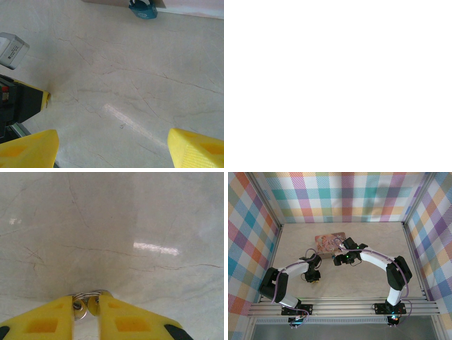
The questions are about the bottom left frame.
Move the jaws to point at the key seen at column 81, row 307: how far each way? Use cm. left: 0.2 centimetres / down: 0.4 centimetres
